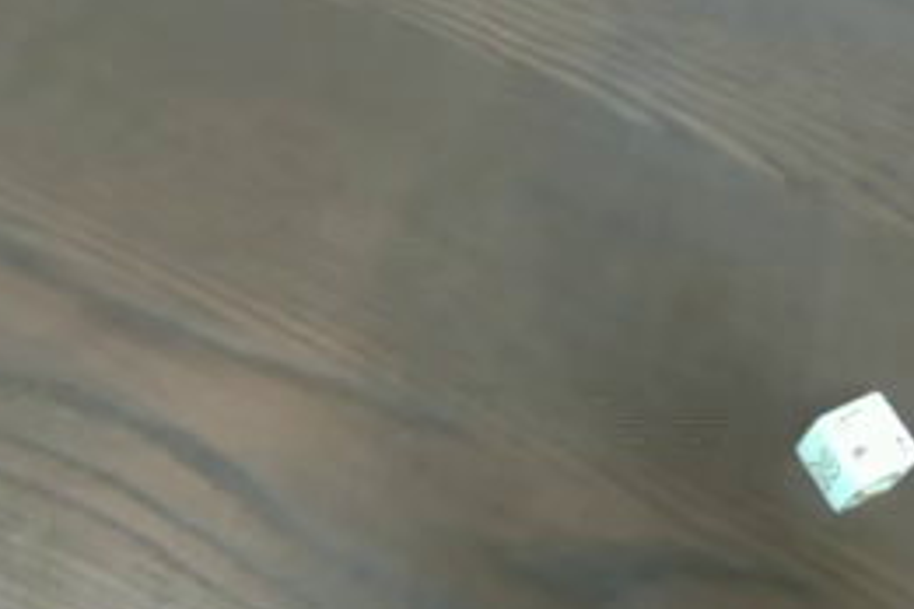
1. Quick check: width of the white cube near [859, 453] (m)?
0.038
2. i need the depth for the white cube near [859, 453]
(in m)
0.426
